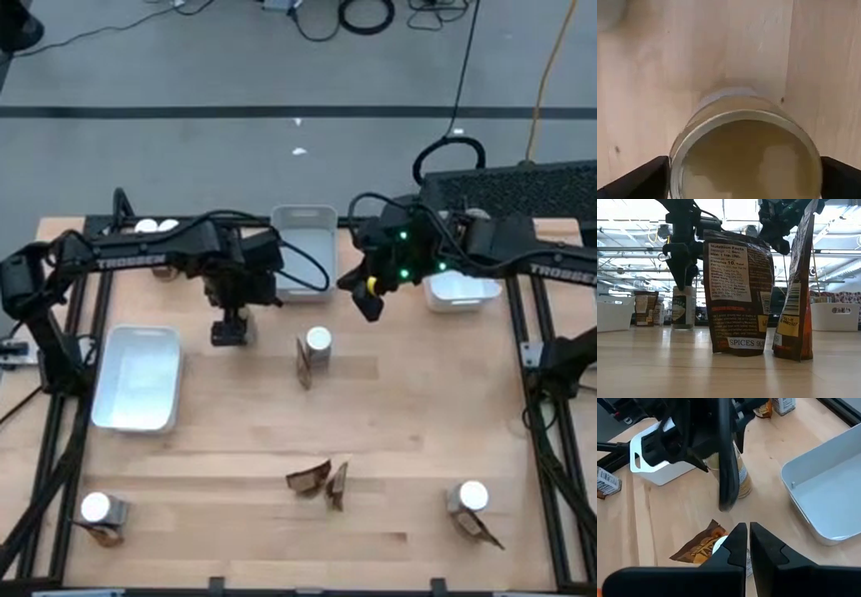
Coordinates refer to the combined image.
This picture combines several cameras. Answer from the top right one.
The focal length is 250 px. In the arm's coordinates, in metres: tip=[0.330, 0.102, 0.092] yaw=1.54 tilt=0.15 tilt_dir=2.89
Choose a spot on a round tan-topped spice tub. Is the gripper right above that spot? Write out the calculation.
Round tan-topped spice tub: pixel (745, 175)
Where the gripper would land: (745, 170)
Gap right in the picture ≈ -0.001 m
Gap up in the picture ≈ 0.004 m
Picture right, in the arm's axes = (cos(yaw), sin(yaw)) = (cos(1.54), sin(1.54)) = (0.031, 1.000)
Picture up, in the arm's axes = (-sin(yaw), cos(yaw)) = (-1.000, 0.031)
Move = gap right · picture right + gap up · picture up = -0.001 · (0.031, 1.000) + 0.004 · (-1.000, 0.031) = (-0.004, -0.001) m
Goal = tip + move = (0.330, 0.102) + (-0.004, -0.001) = (0.326, 0.101) m
Distance to move = √((-0.004)² + (-0.001)²) = 0.004 m
Lined up (within 0.02 m)? 0.004 < 0.02, so yes
